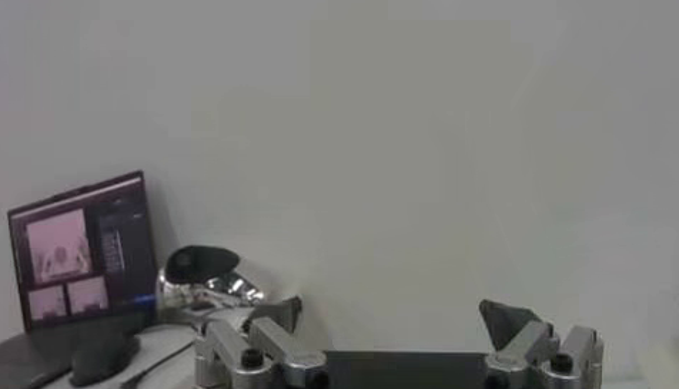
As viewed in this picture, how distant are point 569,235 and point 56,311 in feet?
3.162

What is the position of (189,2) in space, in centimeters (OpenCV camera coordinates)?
(-25.4, -32.7, 81.3)

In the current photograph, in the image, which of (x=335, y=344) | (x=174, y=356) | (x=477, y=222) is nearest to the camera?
(x=174, y=356)

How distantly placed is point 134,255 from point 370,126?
0.499m

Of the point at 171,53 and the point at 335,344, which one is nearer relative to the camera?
the point at 335,344

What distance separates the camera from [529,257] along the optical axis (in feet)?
2.098

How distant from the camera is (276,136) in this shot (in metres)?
0.775

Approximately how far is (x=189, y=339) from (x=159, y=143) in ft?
1.252

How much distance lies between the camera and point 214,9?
79.5 centimetres

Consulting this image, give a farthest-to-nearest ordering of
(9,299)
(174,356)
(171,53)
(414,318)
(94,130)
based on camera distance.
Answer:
(9,299) > (94,130) > (171,53) > (414,318) > (174,356)

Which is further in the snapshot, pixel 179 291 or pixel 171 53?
pixel 171 53

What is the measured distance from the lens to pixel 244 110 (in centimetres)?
79.3

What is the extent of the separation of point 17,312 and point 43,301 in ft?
0.444

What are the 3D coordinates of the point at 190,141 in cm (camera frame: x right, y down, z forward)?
(-25.9, -9.2, 84.2)

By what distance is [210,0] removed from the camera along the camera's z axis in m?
0.796

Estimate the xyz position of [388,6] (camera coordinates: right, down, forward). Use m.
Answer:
(0.073, -0.275, 0.680)

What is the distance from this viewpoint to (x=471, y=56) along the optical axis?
2.106ft

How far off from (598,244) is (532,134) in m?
0.172

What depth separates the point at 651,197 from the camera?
57.1cm

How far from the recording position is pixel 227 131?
81.1 cm

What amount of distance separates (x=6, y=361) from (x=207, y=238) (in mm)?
372

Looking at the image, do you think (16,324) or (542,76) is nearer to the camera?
(542,76)

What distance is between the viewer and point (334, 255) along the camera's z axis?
75.7 centimetres
